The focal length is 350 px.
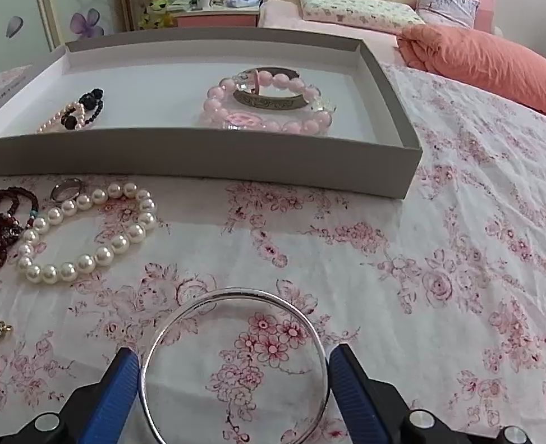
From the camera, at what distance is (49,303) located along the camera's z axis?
13.1 cm

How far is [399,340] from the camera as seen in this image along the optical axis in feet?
0.433

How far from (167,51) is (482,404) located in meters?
0.382

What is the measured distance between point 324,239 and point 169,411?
0.104m

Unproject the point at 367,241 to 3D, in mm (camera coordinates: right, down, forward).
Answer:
(47, 9, 168)

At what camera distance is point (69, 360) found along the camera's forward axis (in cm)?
11.4

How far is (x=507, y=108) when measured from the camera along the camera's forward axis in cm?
33.5

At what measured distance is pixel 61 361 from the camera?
0.113 metres

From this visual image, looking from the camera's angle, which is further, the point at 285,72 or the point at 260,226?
the point at 285,72

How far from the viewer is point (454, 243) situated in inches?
6.77

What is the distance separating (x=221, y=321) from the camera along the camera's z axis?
133 millimetres

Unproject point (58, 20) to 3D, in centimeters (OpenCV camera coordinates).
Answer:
(-92.9, -96.9, 116.4)

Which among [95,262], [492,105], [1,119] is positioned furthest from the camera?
[492,105]

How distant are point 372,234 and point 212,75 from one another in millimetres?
209

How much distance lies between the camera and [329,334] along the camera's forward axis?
132 millimetres

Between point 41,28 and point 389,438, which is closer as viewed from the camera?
point 389,438

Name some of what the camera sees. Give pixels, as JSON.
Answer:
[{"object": "silver bangle", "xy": [234, 383]}]

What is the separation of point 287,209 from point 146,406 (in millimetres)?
116
